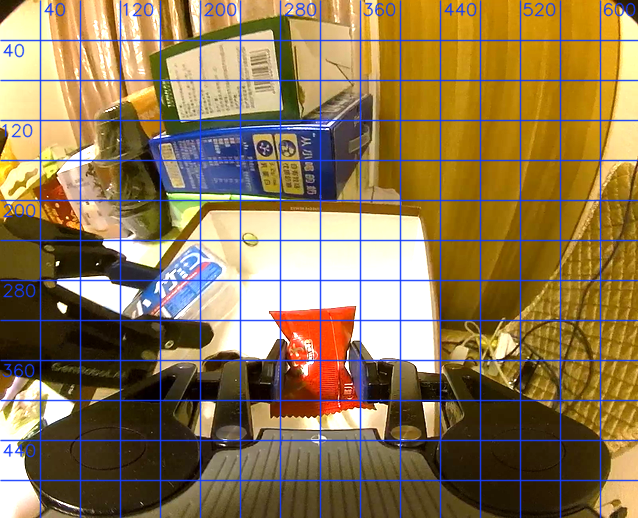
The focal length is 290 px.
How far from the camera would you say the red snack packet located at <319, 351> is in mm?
132mm
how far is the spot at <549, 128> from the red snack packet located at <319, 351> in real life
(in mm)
598mm
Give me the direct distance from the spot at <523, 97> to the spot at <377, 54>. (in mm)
273mm
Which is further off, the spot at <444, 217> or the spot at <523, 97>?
The spot at <444, 217>
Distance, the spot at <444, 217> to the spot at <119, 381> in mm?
610mm
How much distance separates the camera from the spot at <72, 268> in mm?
142mm
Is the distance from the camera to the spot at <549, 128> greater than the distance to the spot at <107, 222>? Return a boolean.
False
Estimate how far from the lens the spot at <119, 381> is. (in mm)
102mm
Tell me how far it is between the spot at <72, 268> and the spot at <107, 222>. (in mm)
453mm
